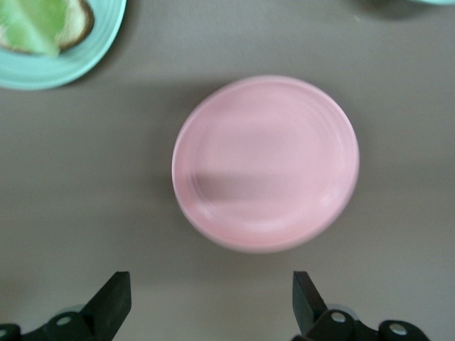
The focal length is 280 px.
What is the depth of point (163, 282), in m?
0.375
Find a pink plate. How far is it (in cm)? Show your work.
Pixel: (264, 163)
Endpoints: (172, 164), (359, 164)
Size in pixels = 359 - 172 = 187 px
Actual size: about 19.9 cm
Depth = focal length * actual size / size in pixels = 280 * 19.9 / 187 = 29.8 cm
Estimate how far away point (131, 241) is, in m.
0.346
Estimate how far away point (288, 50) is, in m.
0.268
